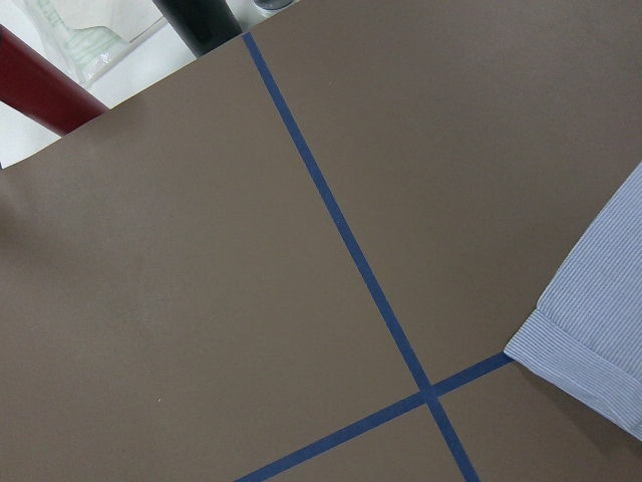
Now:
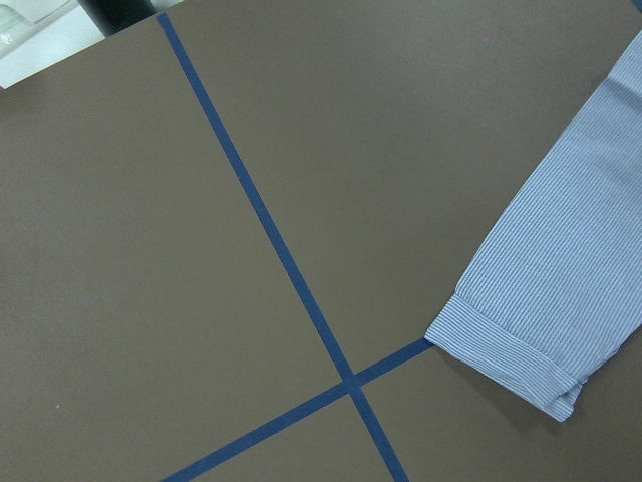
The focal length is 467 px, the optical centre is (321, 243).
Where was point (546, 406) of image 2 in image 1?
[631, 428]
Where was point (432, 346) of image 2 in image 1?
[512, 361]
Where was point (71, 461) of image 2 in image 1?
[172, 449]
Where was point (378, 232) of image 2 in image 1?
[457, 245]
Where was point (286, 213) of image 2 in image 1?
[365, 225]
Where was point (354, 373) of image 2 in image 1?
[431, 383]
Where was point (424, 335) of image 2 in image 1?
[503, 350]
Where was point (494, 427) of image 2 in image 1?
[574, 445]
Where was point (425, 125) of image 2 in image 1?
[507, 135]
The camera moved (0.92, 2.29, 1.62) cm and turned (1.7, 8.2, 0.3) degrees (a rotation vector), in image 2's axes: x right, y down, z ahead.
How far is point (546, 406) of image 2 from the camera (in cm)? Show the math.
In image 1: (631, 428)
Lens distortion: small
Corrected for the turn = (631, 428) rotated by (-1.7, -8.2, -0.3) degrees = (546, 428)
Parallax in y = 428 - 406 = 22 px
Pixels from centre = 428 - 243 = 185 px
Depth = (focal length * move down - pixels from centre * move ahead) / parallax = (467 * 2.29 - 185 * 1.62) / 22 = (1069.43 - 299.7) / 22 = 769.73 / 22 = 35.0 cm
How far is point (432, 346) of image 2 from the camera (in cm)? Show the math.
In image 1: (512, 361)
Lens distortion: small
Corrected for the turn = (512, 361) rotated by (-1.7, -8.2, -0.3) degrees = (440, 369)
Parallax in y = 369 - 346 = 23 px
Pixels from centre = 369 - 243 = 126 px
Depth = (focal length * move down - pixels from centre * move ahead) / parallax = (467 * 2.29 - 126 * 1.62) / 23 = (1069.43 - 204.12) / 23 = 865.31 / 23 = 37.6 cm
